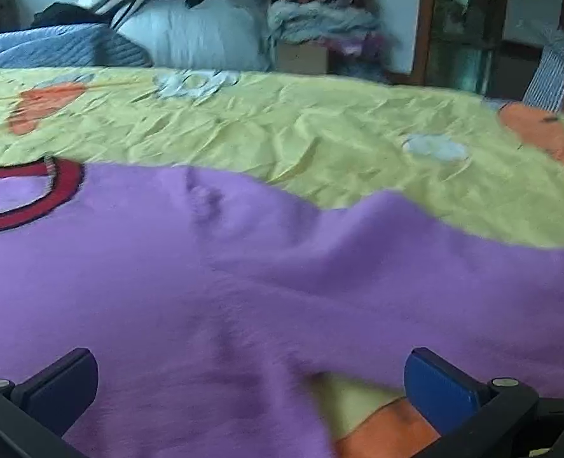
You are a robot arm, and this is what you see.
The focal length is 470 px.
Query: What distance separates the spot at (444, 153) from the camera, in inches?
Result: The camera is 15.7 inches from the spot at (444, 153).
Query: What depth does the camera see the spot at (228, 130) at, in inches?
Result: 16.9 inches or so.
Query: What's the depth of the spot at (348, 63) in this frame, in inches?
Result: About 76.7 inches.
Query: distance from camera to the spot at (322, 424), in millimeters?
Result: The depth is 186 millimeters.
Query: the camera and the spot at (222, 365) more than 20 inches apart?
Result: No.
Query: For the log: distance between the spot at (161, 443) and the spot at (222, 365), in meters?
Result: I get 0.048 meters.
